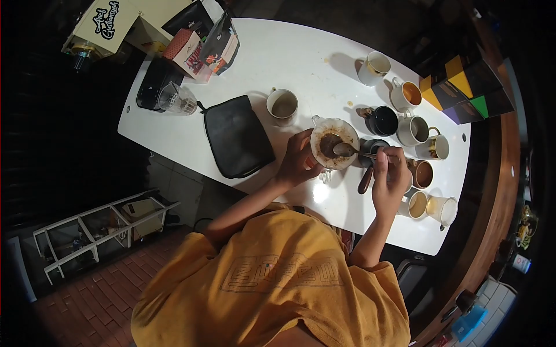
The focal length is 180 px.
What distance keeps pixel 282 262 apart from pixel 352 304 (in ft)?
0.423

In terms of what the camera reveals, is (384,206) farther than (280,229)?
No

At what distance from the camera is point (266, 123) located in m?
0.488

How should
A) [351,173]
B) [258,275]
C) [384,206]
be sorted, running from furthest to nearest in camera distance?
[351,173] > [384,206] > [258,275]

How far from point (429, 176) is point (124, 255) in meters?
1.707

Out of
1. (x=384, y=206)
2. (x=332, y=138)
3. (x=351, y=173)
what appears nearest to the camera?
(x=384, y=206)

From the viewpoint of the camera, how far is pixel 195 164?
0.520 meters

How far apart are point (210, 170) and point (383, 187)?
0.450 m

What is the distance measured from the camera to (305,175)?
1.264 feet

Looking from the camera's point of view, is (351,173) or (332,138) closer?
(332,138)

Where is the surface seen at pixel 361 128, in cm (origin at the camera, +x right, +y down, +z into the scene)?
(25.5, -12.7, 45.4)

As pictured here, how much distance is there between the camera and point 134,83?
1.830 ft

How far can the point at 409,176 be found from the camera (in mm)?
219

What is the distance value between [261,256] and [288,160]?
0.235 m

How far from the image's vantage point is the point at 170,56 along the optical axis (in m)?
0.351

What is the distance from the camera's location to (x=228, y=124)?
50.0 cm

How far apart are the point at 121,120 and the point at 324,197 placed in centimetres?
92.5

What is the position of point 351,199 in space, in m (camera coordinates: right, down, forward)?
(0.222, 0.074, 0.465)

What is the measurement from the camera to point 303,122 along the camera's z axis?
47.2cm

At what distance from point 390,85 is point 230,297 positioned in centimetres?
66.1

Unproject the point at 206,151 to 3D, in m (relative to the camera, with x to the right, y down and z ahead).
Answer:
(-0.200, -0.067, 0.511)

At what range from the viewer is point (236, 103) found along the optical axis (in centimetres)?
49.6

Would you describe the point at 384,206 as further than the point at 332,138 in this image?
No
